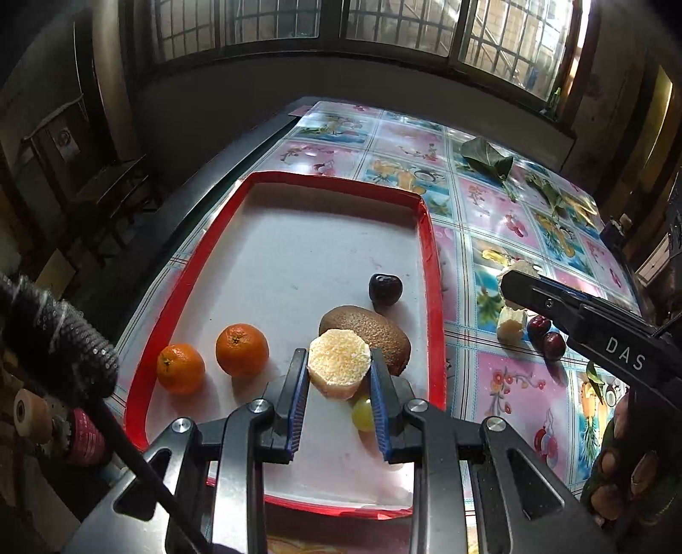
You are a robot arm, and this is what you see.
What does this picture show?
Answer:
A black two-jawed gripper holds a pale chunk of food over a white tray with a red rim that has several fruits in it.
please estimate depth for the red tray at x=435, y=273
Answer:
21.0 centimetres
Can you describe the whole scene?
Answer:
A white tray with a red rim sits on a table covered with a colorful patterned cloth, holding two orange citrus fruits, a brown kiwi-like fruit, a dark round fruit and a green one. A gripper in the foreground holds a pale chunk, and a second gripper held by a hand is on the right near more pale chunks and dark red fruits. Behind the table are barred windows and a wooden chair in a dim room.
